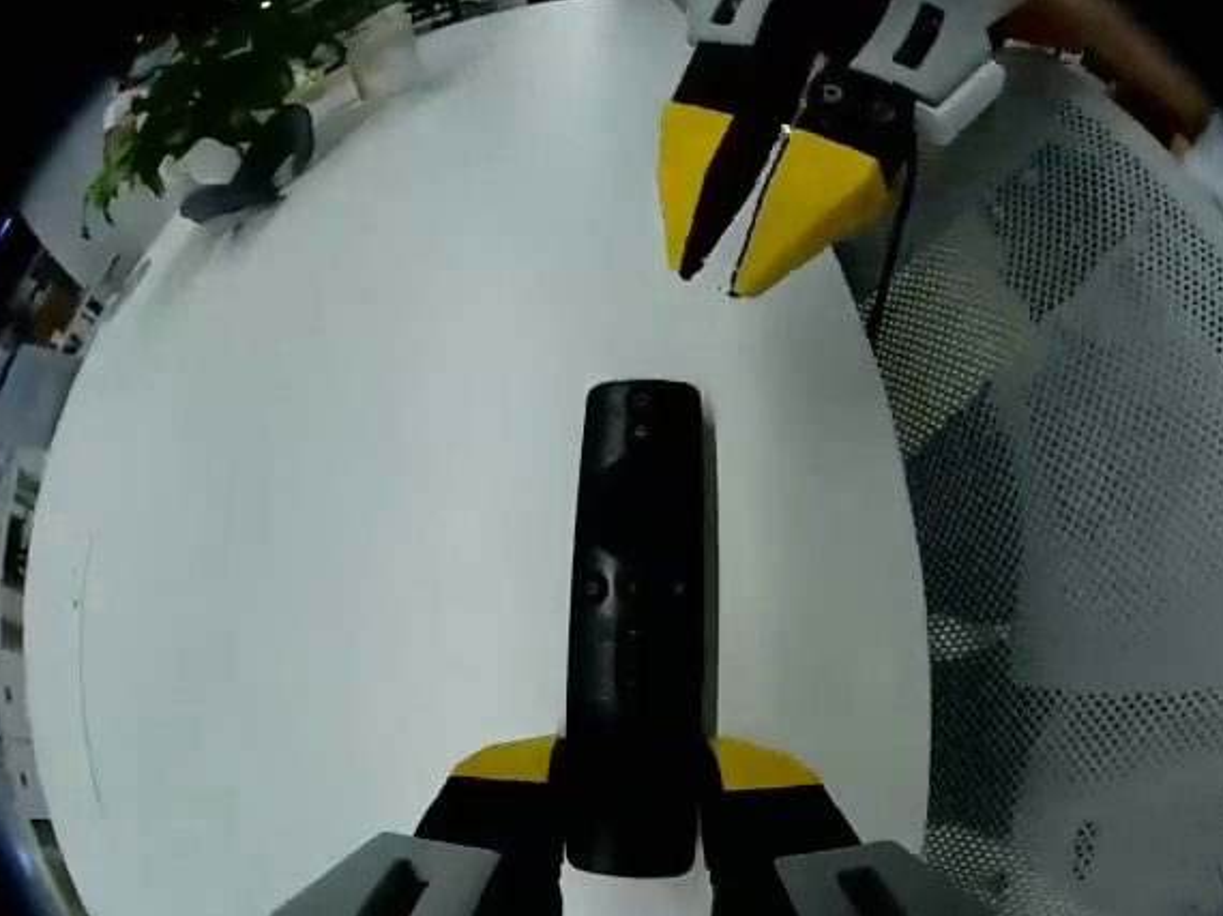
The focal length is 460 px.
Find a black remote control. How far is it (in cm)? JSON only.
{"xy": [634, 754], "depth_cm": 10.9}
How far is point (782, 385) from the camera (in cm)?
16.8
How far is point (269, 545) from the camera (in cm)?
15.9
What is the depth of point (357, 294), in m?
0.197
